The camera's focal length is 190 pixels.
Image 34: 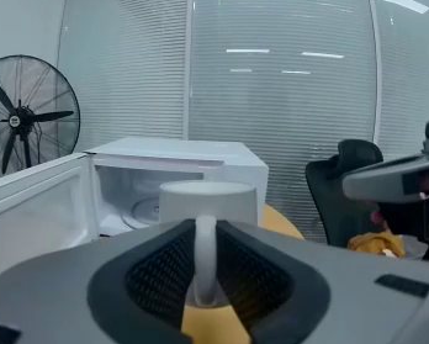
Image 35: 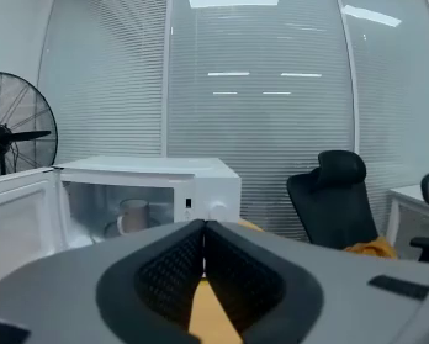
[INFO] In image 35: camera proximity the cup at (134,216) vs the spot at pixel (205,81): the cup at (134,216)
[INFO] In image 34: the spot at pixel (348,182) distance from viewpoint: 17.3 centimetres
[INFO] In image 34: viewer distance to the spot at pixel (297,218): 111.1 centimetres
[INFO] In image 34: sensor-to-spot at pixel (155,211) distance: 58.4 centimetres
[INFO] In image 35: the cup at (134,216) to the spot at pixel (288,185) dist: 64.8 centimetres
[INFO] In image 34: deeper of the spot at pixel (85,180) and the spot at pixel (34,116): the spot at pixel (34,116)
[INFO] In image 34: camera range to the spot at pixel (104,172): 47.7 centimetres
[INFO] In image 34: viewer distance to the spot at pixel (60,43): 92.6 centimetres
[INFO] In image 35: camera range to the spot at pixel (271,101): 93.7 centimetres
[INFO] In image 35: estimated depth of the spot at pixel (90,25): 86.2 centimetres
